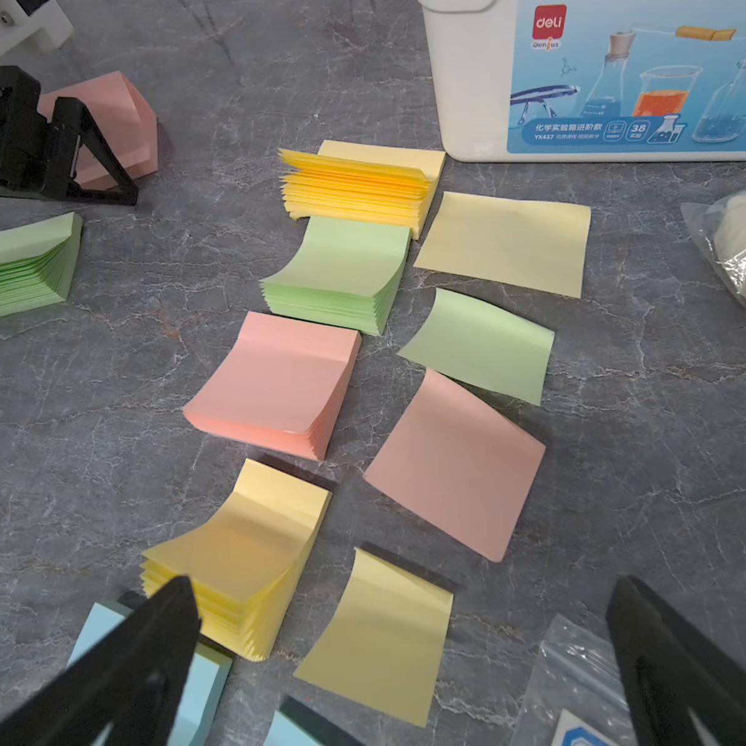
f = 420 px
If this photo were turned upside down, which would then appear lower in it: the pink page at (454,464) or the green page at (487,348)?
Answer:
the green page
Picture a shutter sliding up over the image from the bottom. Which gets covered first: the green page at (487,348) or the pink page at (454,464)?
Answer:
the pink page
